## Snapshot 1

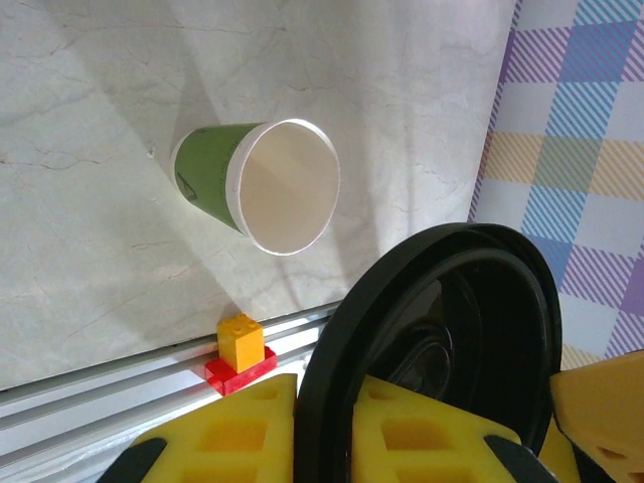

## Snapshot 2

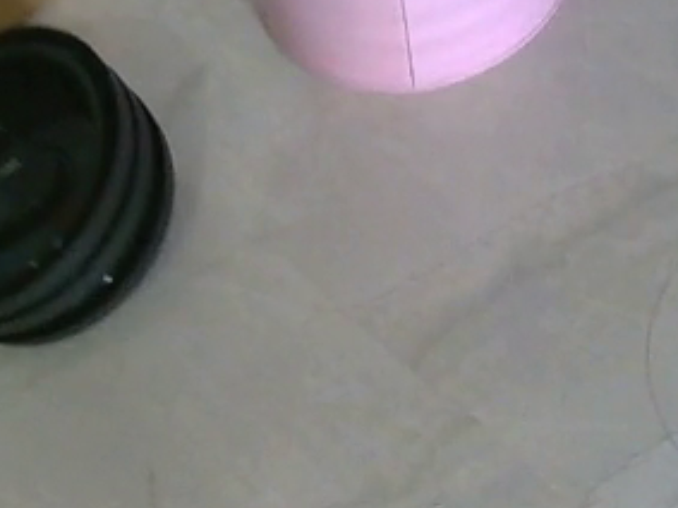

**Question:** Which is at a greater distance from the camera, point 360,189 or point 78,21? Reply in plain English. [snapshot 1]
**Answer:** Comparing how far point 360,189 and point 78,21 are from the camera, the farther is point 360,189.

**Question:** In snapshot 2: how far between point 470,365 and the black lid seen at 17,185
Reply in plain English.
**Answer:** From point 470,365 to the black lid seen at 17,185 it is 144 millimetres.

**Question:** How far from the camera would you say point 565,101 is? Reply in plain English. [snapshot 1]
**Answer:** The image puts point 565,101 at a depth of 661 millimetres.

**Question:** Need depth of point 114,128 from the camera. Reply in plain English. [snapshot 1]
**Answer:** From the lens, point 114,128 is about 267 millimetres away.

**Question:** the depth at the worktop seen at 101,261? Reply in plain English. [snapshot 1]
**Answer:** The worktop seen at 101,261 has a depth from the camera of 283 millimetres.

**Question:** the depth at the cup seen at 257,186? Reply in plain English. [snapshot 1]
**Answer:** Measured from the camera, the cup seen at 257,186 is 325 millimetres away.

